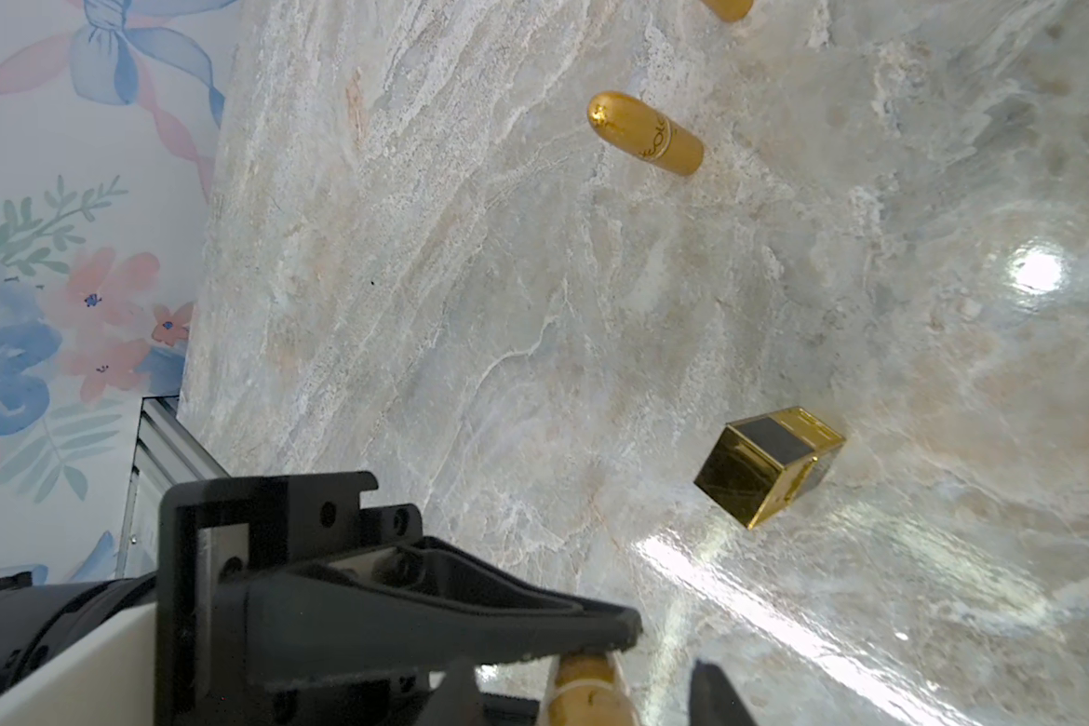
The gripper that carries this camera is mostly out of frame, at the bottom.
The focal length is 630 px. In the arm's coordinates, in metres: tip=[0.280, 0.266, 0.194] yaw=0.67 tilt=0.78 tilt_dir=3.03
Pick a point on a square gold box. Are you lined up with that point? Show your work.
Square gold box: at (772, 455)
Where the gripper would land, going straight down: (865, 502)
Error right in the image ≈ -0.011 m
Error up in the image ≈ 0.023 m
Image right, in the arm's axes = (cos(yaw), sin(yaw)) = (cos(0.67), sin(0.67)) = (0.784, 0.621)
Image up, in the arm's axes = (-sin(yaw), cos(yaw)) = (-0.621, 0.784)
Move = error right × image right + error up × image up = -0.011 × (0.784, 0.621) + 0.023 × (-0.621, 0.784) = (-0.023, 0.011) m
Goal = tip + move = (0.280, 0.266) + (-0.023, 0.011) = (0.257, 0.277) m
Distance to move = √((-0.023)² + 0.011²) = 0.025 m
Lined up (within 0.02 m)? 0.025 ≥ 0.02, so no
